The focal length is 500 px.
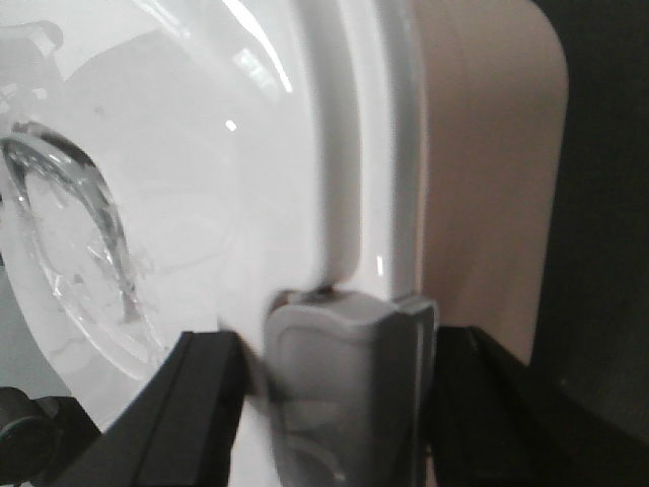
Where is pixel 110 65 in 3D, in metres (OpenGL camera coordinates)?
(-0.049, 0.036, -0.116)

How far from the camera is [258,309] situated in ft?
0.33

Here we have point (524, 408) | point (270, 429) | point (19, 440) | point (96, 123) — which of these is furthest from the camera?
point (19, 440)

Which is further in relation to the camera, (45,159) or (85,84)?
(45,159)

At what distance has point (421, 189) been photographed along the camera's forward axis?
0.09m

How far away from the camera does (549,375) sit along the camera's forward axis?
0.18 m

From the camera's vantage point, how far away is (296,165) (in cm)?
8.5

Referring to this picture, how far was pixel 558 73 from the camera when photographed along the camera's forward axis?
0.12 metres

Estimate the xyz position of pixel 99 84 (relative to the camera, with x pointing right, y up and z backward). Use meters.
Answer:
(-0.054, 0.034, -0.123)

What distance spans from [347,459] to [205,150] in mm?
66

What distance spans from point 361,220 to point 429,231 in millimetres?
14

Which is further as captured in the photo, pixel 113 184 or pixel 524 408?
pixel 113 184

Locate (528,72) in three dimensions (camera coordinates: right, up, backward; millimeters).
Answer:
(43, 32, -107)

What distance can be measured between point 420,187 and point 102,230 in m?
0.11

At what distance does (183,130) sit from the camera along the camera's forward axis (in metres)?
0.11

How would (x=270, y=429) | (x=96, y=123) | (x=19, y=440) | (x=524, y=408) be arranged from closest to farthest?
(x=524, y=408) < (x=270, y=429) < (x=96, y=123) < (x=19, y=440)

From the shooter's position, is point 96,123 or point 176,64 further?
point 96,123

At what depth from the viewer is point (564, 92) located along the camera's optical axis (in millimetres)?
120

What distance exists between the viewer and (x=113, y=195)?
0.14 metres

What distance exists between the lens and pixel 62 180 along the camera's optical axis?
0.510 ft

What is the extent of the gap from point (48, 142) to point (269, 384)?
0.11 metres

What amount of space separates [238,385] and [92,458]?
0.03 metres

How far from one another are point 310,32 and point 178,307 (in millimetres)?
86
